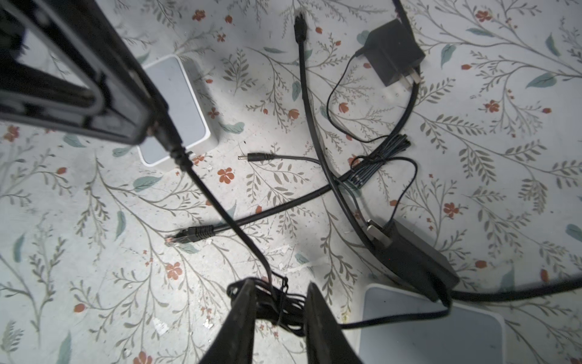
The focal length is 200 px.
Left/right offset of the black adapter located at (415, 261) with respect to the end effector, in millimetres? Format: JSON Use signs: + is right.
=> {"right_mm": 101}
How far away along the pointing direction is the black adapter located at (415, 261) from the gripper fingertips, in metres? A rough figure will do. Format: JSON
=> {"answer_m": 0.04}
